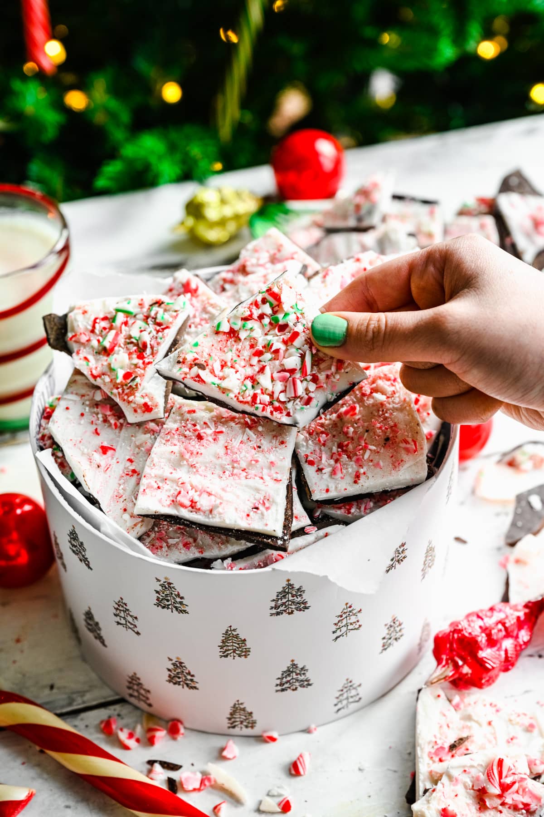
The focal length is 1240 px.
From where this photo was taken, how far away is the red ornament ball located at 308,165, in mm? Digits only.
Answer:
697
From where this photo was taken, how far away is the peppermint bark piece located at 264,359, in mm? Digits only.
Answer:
471
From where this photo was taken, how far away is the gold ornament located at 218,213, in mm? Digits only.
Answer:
690
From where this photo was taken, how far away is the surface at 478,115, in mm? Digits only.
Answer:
798
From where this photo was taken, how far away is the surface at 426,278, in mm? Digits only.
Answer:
476
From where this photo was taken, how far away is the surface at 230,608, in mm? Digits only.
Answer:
466
